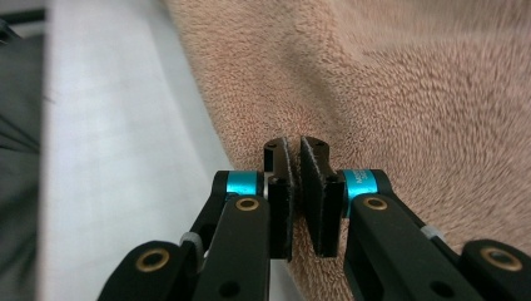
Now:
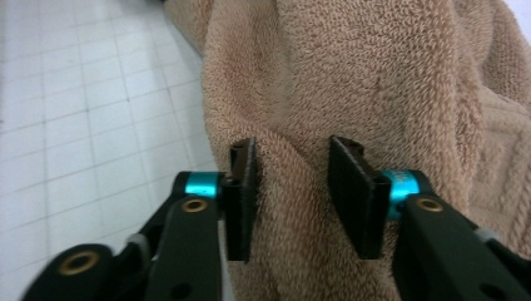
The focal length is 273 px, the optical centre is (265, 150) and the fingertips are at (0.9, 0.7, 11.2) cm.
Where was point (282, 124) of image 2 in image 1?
[279, 85]
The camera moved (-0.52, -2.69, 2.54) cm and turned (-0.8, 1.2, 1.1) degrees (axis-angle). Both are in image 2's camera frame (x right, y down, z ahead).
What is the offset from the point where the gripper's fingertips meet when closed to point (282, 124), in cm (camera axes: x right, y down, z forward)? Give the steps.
In image 1: (279, 85)
Lens distortion: small
Without the rotation = (279, 85) rotated by (0.8, -1.2, -1.1) degrees = (272, 81)
Disparity in y = 81 - 124 = -43 px
Pixels from centre = 81 - 150 = -69 px
Depth = (focal length * move down - pixels from centre * move ahead) / disparity = (273 * (-2.69) - (-69) * 2.54) / (-43) = (-734.37 - (-175.26)) / (-43) = -559.11 / (-43) = 13.0 cm
Right of the camera = (x - centre x) * depth / focal length = (282 - 265) * 13.0 / 273 = 0.8 cm
Down from the camera = (y - centre y) * depth / focal length = (124 - 150) * 13.0 / 273 = -1.2 cm
Offset = (right, down, depth) - fingertips = (0.8, -1.2, 13.0) - (0.9, 0.7, 11.2) = (-0.1, -1.9, 1.8) cm
Between the fingers? no
